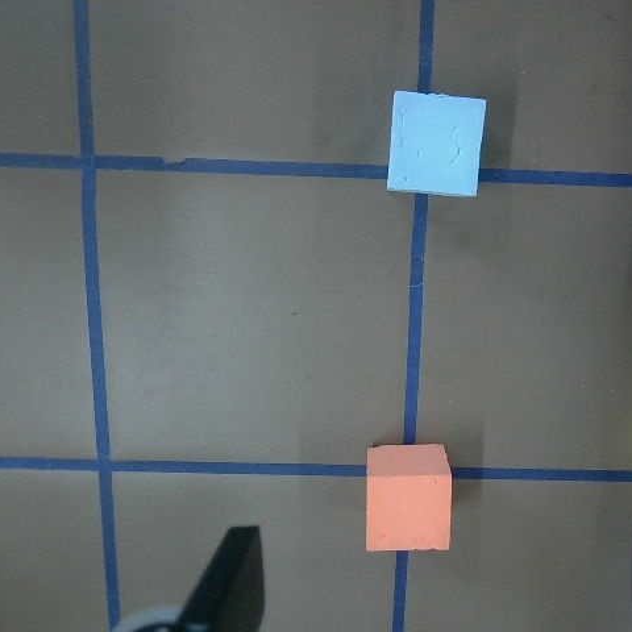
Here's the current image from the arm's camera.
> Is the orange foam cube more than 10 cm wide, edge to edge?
no
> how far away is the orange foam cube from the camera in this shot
I'd estimate 43.6 cm.
